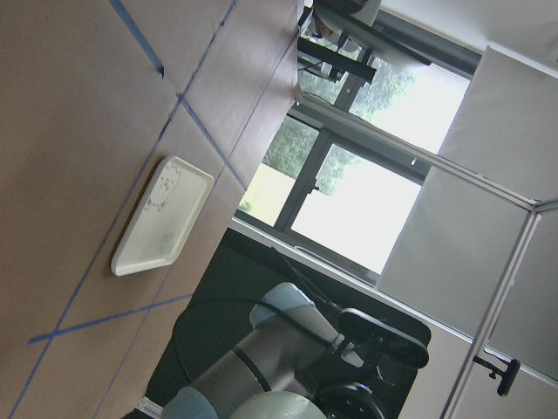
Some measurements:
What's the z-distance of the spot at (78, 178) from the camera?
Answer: 19.0 in
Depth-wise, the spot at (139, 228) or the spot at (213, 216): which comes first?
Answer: The spot at (139, 228)
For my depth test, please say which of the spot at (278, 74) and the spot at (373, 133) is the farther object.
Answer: The spot at (373, 133)
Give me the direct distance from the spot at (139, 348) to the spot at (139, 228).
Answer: 20.0 in
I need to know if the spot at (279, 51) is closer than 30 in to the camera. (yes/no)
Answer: No
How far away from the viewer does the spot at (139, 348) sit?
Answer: 42.2 in
